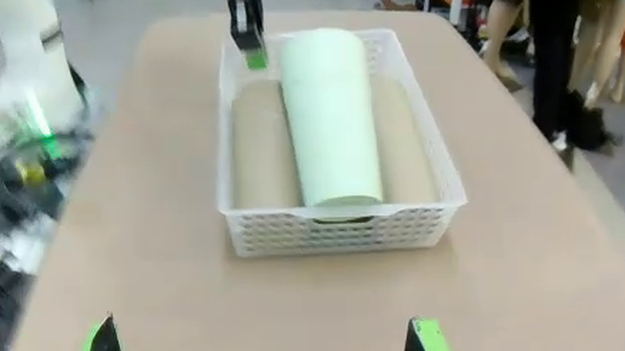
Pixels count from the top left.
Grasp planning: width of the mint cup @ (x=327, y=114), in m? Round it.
Around 0.07 m across.

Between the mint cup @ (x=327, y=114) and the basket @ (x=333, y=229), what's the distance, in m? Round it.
About 0.10 m apart.

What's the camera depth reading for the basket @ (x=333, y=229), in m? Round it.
Estimated at 0.44 m.

